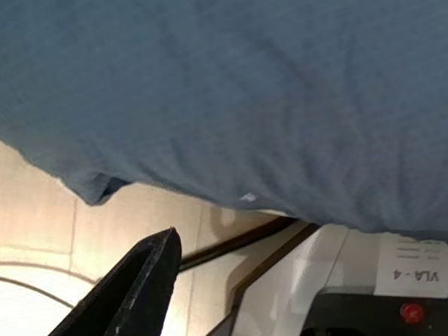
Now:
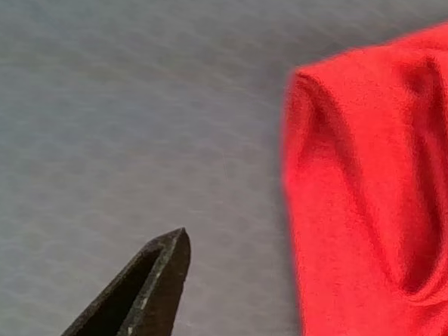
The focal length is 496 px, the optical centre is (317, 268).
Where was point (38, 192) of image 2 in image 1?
out of view
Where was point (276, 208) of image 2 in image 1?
out of view
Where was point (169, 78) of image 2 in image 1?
out of view
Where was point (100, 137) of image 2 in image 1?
out of view
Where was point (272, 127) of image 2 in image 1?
out of view
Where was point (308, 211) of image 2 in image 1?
out of view
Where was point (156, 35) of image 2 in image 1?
out of view
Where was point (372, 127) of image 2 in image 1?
out of view
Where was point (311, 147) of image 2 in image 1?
out of view
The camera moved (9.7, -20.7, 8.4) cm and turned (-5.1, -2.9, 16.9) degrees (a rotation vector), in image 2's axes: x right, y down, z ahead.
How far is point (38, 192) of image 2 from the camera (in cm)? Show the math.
Same point in image 1: out of view, so can't triangulate
Depth: about 15.1 cm
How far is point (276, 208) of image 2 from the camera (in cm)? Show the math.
Same point in image 1: out of view, so can't triangulate
Depth: about 16.0 cm
